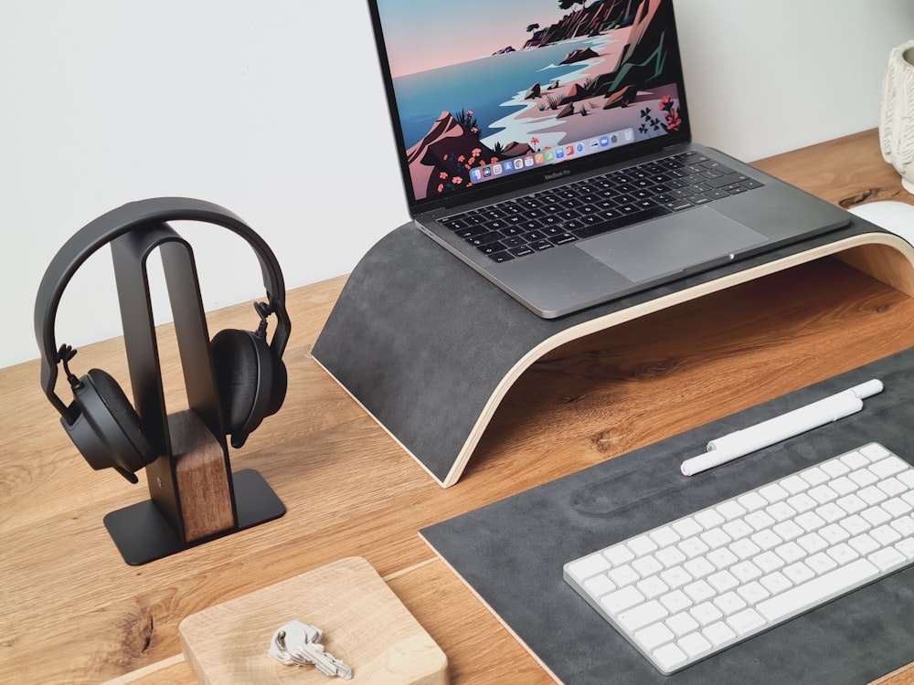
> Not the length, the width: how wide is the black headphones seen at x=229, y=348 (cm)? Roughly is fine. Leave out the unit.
18
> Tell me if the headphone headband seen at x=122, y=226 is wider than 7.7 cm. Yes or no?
yes
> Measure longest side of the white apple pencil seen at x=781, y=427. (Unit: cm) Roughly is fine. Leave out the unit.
17
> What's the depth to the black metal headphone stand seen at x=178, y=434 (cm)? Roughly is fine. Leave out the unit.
111
